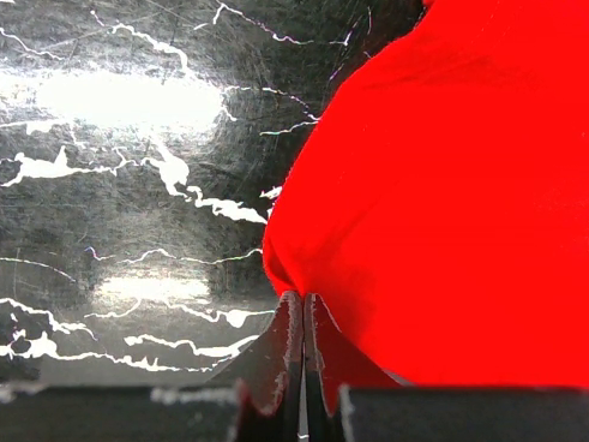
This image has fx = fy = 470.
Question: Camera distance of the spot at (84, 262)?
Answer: Depth: 16.0 cm.

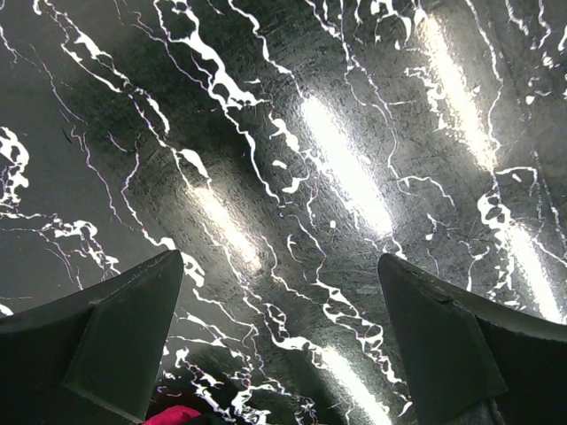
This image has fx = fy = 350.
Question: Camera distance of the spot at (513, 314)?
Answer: Depth: 8.4 cm.

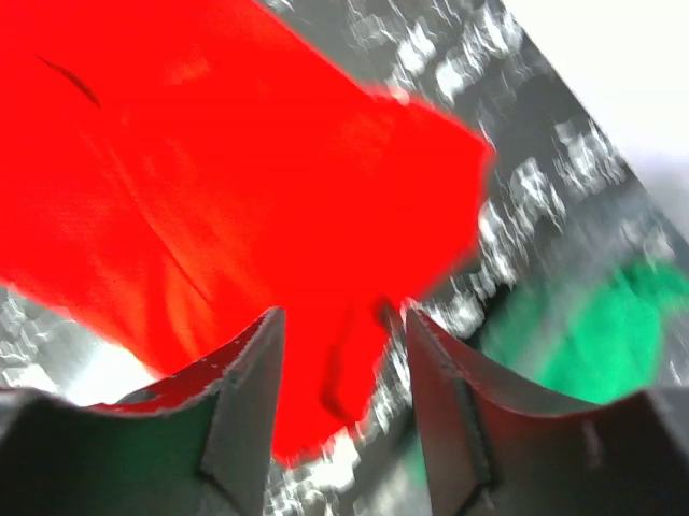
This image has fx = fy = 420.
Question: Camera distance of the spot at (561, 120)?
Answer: Depth: 34.8 cm.

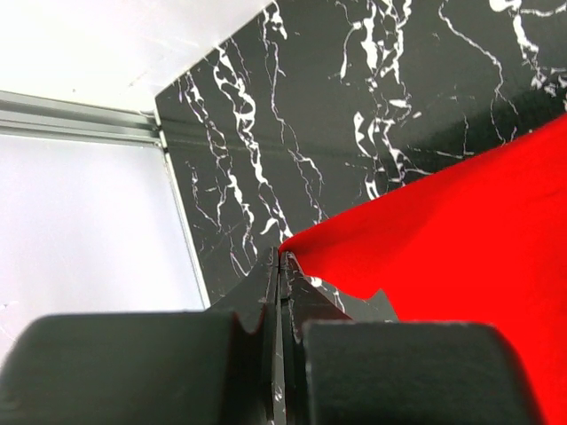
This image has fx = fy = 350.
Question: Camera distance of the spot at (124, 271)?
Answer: Depth: 37.8 cm.

